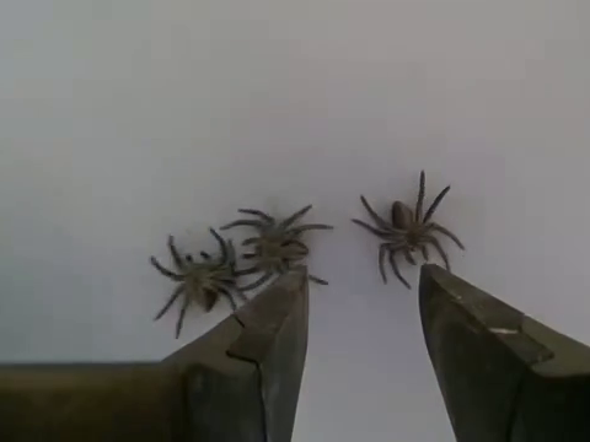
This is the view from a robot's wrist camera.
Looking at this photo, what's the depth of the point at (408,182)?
121 millimetres
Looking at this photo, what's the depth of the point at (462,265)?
124 millimetres
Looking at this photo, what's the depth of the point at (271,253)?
125 millimetres
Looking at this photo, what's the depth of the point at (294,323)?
80 millimetres
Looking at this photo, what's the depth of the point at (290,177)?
122 millimetres
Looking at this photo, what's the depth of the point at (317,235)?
124 millimetres
